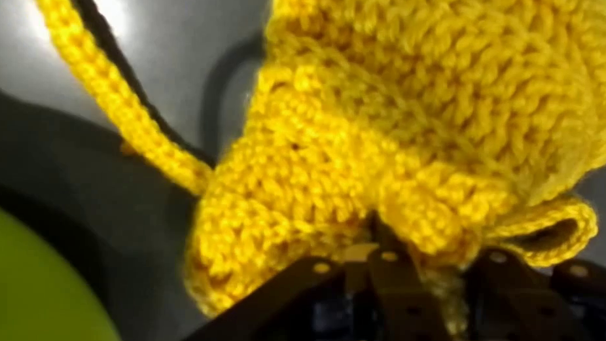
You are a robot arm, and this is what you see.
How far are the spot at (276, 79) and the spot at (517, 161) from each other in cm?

approx 7.1 centimetres

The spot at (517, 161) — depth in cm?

About 12.4 centimetres.

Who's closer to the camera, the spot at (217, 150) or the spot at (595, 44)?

It's the spot at (595, 44).

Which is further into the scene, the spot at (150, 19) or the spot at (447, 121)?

The spot at (150, 19), it's more distant.

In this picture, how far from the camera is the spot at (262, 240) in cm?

That's 14.2 centimetres.

